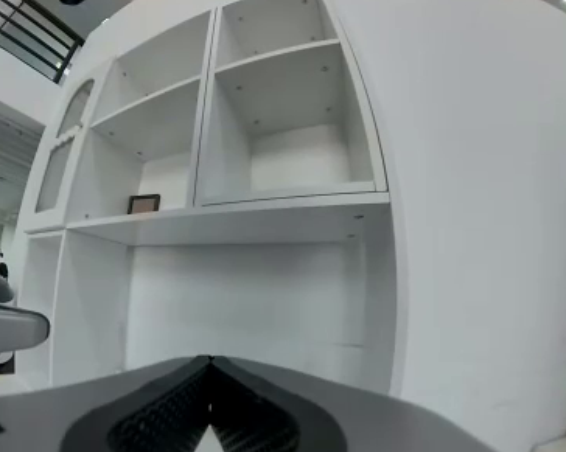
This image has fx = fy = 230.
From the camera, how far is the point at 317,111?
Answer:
Around 571 mm.
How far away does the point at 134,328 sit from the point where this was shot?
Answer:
Roughly 589 mm.
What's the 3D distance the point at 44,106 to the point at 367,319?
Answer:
It comes to 2556 mm.
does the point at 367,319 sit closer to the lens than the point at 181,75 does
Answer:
Yes.
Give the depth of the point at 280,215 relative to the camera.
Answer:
Close to 364 mm.
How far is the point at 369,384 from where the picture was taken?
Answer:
367 mm from the camera.
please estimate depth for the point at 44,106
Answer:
Estimated at 1217 mm.
